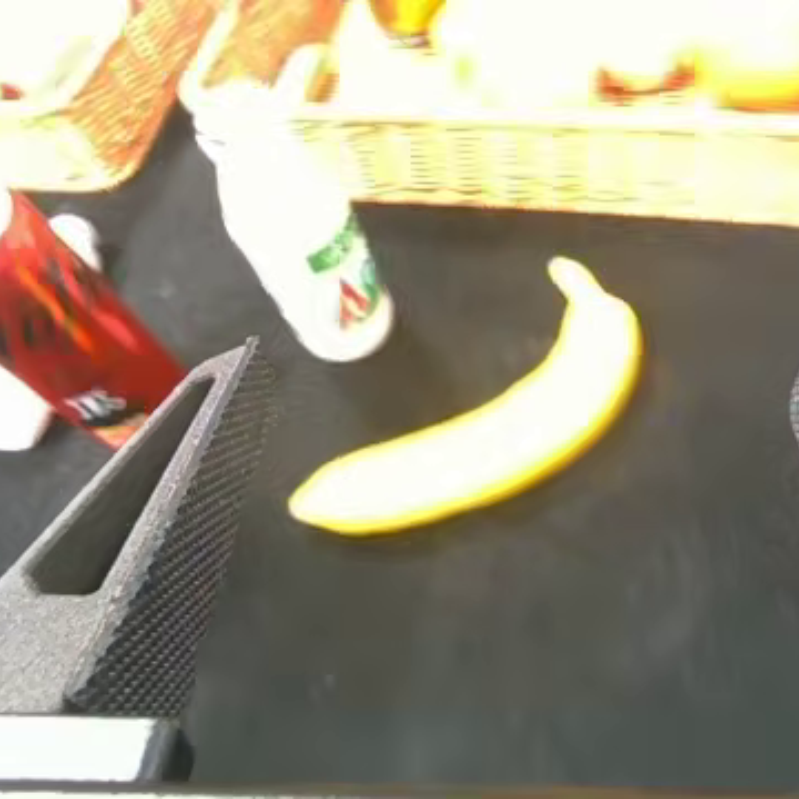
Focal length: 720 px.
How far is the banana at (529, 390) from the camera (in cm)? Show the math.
Physical span: about 16.1 cm
Opposite edges: (367, 534), (626, 304)
Span in the image = sqrt((626 - 367)^2 + (534 - 304)^2) = 346 px
Depth = focal length * physical span / span in the image = 720 * 16.1 / 346 = 33.5 cm
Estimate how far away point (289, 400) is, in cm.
37.3
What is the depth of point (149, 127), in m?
0.486
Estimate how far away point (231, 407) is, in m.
0.112
